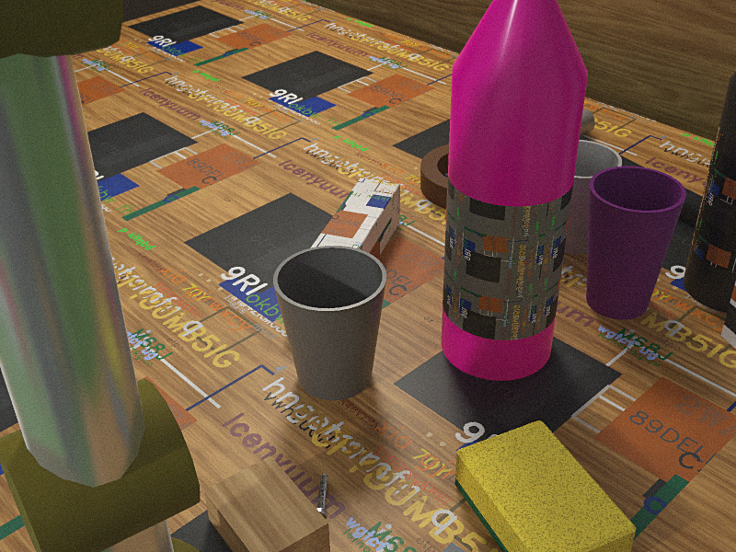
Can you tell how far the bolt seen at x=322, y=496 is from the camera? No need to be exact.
58 cm
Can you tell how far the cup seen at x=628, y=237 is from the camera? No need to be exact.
68 cm
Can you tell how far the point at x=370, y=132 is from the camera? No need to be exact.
103 cm
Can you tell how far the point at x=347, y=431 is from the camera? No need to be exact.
64 cm
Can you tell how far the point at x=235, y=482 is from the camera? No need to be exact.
57 cm
